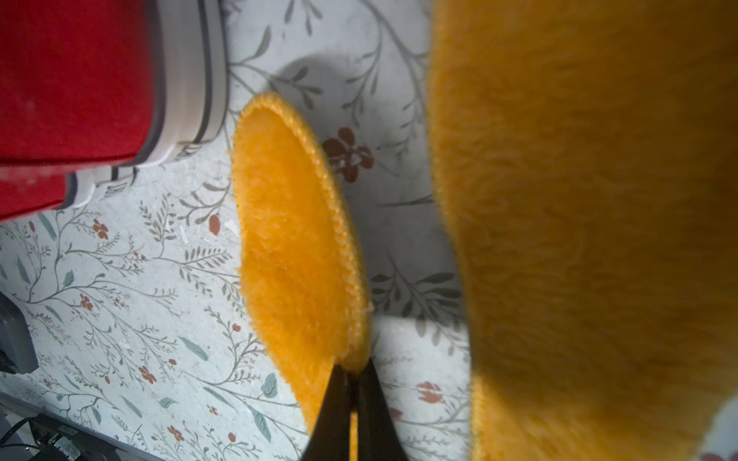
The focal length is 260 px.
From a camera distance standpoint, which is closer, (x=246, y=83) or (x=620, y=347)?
(x=620, y=347)

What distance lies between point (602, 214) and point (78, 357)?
0.408 m

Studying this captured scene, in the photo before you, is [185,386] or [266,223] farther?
[185,386]

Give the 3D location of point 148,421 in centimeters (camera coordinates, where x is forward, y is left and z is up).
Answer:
(24.8, 20.1, -17.6)

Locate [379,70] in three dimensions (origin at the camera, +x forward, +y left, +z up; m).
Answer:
(0.083, -0.007, 0.046)

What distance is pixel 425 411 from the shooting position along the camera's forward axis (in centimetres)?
12.2

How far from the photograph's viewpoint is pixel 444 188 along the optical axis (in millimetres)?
78

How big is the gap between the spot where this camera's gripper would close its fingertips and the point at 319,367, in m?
0.020

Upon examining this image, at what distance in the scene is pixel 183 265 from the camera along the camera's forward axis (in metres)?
0.151

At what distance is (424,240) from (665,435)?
0.258 ft

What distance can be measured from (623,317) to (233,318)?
0.166 m

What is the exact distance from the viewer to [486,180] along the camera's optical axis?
0.071 m

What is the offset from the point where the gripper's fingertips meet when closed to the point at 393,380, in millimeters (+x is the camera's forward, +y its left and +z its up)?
(27, -16, -18)

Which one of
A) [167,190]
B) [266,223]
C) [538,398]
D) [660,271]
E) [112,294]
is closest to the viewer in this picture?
[660,271]

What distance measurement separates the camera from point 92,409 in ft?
0.966

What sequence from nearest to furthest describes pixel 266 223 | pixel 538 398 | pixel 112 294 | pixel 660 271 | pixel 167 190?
1. pixel 660 271
2. pixel 538 398
3. pixel 266 223
4. pixel 167 190
5. pixel 112 294

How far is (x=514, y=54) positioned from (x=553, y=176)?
2.9 centimetres

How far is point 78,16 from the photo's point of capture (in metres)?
0.066

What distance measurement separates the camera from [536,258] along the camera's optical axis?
7.1 centimetres

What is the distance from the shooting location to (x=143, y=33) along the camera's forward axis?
7.9 centimetres

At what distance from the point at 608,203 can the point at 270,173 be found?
0.104 meters

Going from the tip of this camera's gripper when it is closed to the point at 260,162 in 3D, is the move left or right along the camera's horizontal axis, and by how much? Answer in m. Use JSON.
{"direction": "left", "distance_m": 0.039}

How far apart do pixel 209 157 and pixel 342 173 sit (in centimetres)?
6.6

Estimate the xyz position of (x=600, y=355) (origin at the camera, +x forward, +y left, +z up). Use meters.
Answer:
(0.071, -0.066, -0.033)

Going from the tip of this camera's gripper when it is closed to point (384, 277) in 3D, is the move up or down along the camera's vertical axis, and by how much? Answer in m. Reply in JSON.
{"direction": "up", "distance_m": 0.031}

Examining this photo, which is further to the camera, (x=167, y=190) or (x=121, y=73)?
(x=167, y=190)

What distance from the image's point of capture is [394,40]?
0.079 m
